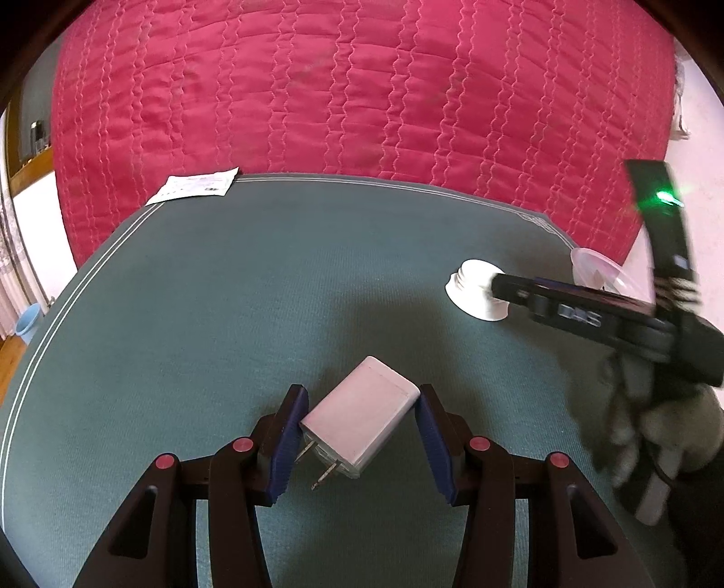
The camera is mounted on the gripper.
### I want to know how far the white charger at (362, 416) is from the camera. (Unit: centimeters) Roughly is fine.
About 10 centimeters

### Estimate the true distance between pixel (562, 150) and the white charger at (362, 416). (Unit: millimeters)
About 672 millimeters

